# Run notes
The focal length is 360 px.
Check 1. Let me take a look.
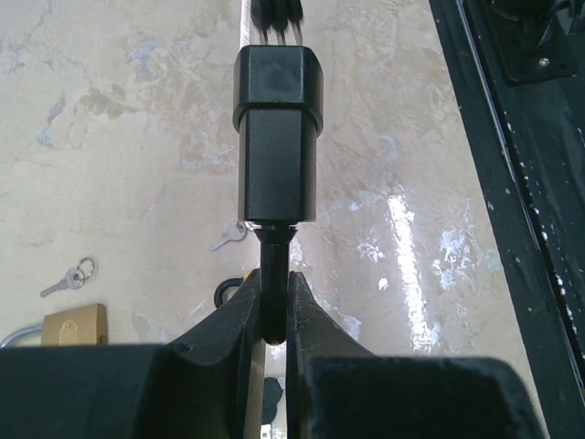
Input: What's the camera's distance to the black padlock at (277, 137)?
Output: 9.9 centimeters.
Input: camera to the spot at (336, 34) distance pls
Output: 40.8 centimeters.
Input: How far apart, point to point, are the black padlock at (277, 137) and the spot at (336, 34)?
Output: 36.8 centimeters.
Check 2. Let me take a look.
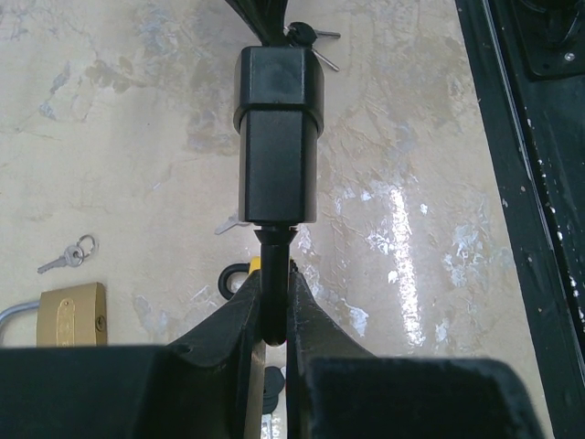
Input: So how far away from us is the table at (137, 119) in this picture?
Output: 36.8 centimeters.
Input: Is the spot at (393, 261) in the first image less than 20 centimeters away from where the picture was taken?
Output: No.
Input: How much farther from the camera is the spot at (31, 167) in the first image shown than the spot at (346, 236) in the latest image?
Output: 6.1 centimeters.
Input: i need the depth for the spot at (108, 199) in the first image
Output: 36.3 centimeters.
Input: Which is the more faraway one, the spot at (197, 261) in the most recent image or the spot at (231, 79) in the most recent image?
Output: The spot at (231, 79) in the most recent image.
